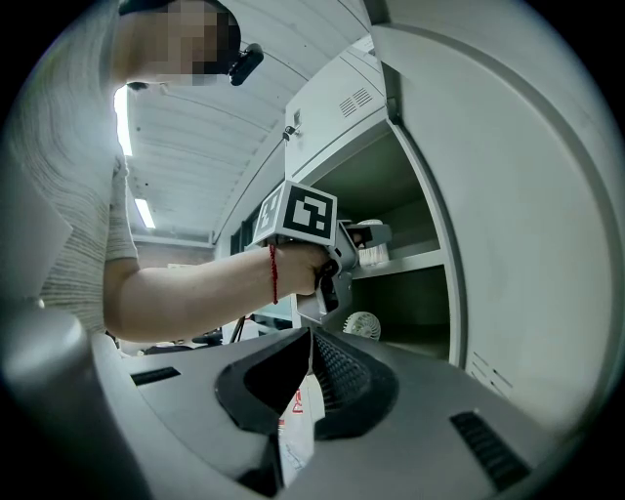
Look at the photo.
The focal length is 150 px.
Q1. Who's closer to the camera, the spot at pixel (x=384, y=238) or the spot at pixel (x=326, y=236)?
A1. The spot at pixel (x=326, y=236)

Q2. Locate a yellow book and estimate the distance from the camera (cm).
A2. This photo doesn't show any yellow book.

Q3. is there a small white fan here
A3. Yes

